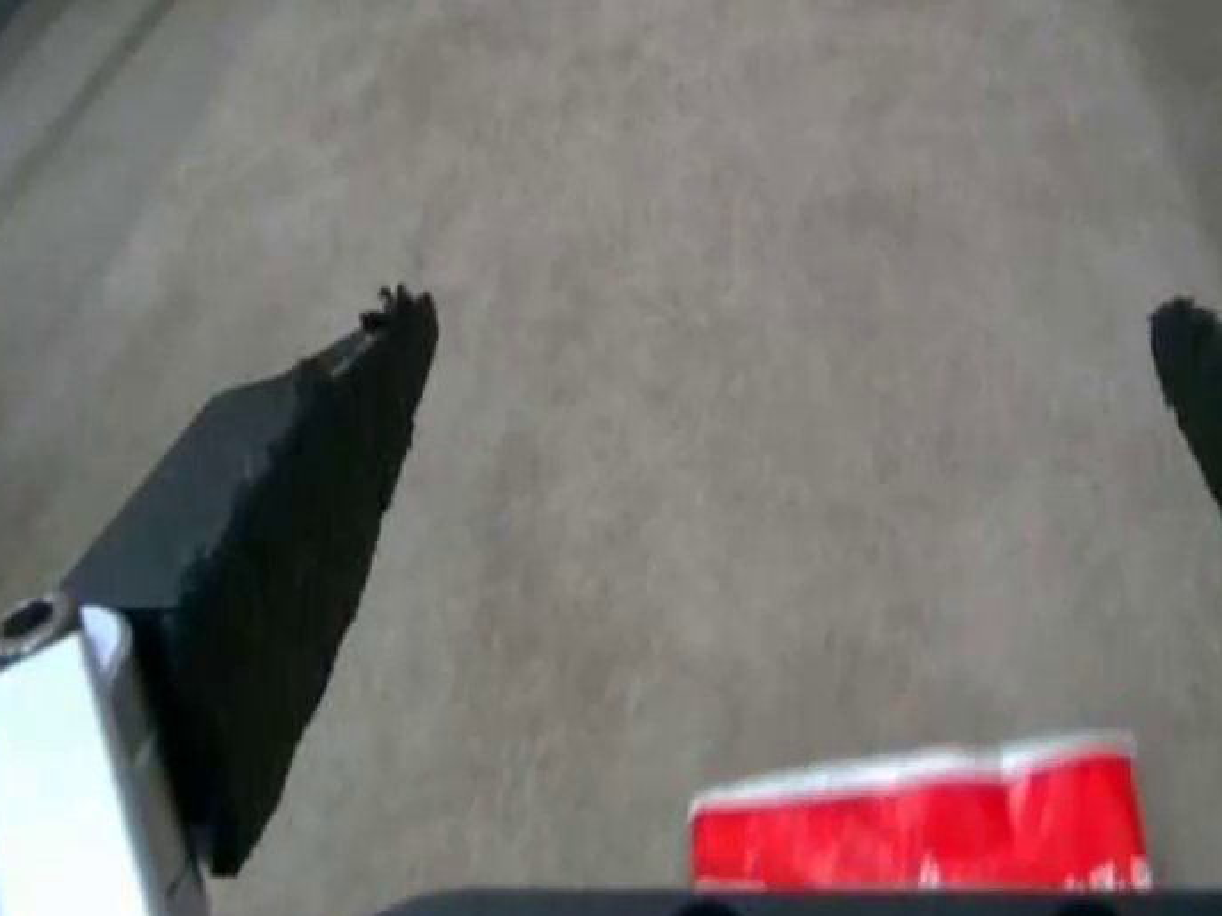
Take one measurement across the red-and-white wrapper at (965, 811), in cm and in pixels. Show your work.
Actual size: about 16.1 cm
Edges: (691, 811), (1137, 811)
Size in pixels = 1137 - 691 = 446 px
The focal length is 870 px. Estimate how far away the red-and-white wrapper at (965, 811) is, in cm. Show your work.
Depth = focal length * actual size / size in pixels = 870 * 16.1 / 446 = 31.4 cm
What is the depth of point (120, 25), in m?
0.953
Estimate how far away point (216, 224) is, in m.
0.676
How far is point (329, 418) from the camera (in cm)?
9.8
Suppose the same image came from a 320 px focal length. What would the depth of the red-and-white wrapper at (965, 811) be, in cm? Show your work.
Depth = focal length * actual size / size in pixels = 320 * 16.1 / 446 = 11.6 cm
